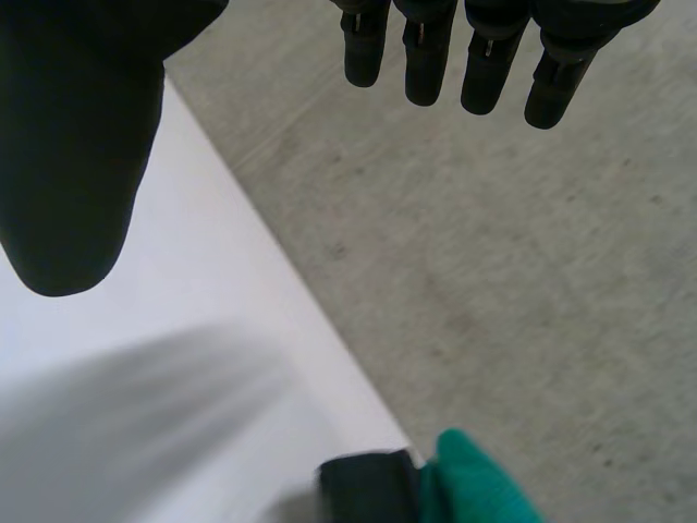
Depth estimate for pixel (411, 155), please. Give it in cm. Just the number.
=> 60.8
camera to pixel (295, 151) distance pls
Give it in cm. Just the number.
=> 65.8
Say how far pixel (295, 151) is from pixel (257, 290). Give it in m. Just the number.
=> 0.253
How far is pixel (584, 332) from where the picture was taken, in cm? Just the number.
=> 55.1
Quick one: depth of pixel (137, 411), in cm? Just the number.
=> 26.4
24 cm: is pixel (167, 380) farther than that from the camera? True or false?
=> True.
